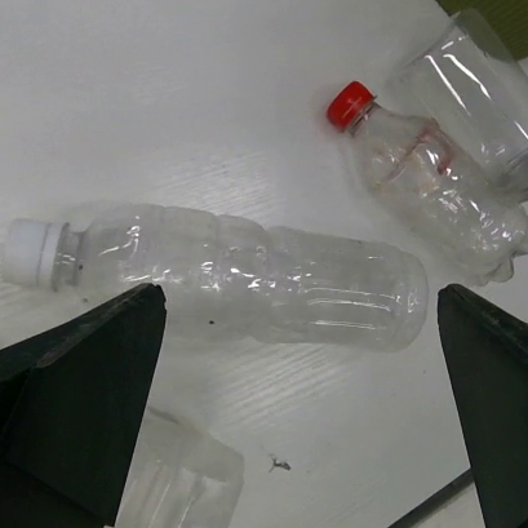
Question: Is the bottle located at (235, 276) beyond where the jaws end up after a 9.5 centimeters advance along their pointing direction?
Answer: no

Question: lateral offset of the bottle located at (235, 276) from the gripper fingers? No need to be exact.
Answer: left by 4 centimeters

